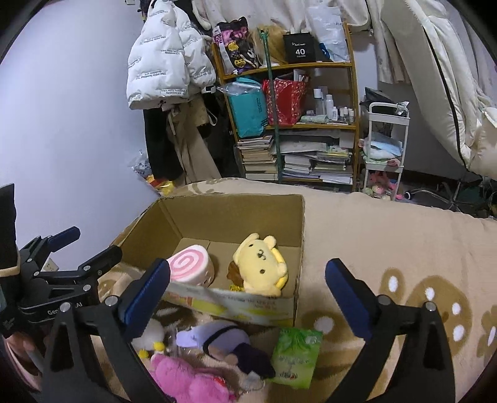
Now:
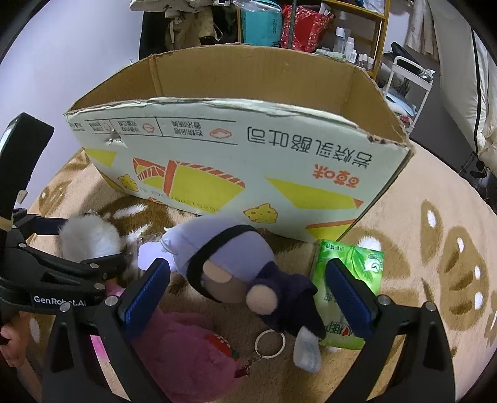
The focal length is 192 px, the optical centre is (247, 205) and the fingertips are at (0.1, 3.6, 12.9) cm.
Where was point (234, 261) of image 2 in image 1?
[222, 344]
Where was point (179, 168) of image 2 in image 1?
[193, 299]
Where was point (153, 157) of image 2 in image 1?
[178, 293]
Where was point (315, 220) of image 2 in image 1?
[271, 319]
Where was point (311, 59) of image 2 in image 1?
[270, 198]
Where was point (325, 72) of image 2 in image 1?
[282, 206]
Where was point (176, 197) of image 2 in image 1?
[195, 307]
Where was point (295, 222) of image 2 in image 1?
[261, 320]
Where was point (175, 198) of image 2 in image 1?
[195, 307]
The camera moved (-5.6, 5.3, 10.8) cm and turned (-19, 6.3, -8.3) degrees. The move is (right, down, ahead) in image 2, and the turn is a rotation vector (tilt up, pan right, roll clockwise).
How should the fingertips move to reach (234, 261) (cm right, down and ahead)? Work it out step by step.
In image 1: (222, 344)
Lens distortion: too large to triangulate
Estimated depth: about 8.8 cm
Right of the camera = (x - centre x) * depth / focal length = (234 - 247) * 8.8 / 192 = -0.6 cm
Down from the camera = (y - centre y) * depth / focal length = (261 - 205) * 8.8 / 192 = 2.6 cm
Offset = (right, down, depth) - fingertips = (-0.6, 2.6, 8.8) - (0.1, 3.6, 12.9) = (-0.7, -1.0, -4.1) cm
Between the fingers? no
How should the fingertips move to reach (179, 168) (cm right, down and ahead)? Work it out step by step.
In image 1: (193, 299)
Lens distortion: too large to triangulate
Estimated depth: about 11.4 cm
Right of the camera: about -4.3 cm
Down from the camera: about -2.4 cm
Offset = (right, down, depth) - fingertips = (-4.3, -2.4, 11.4) - (0.1, 3.6, 12.9) = (-4.4, -6.0, -1.5) cm
Between the fingers? no
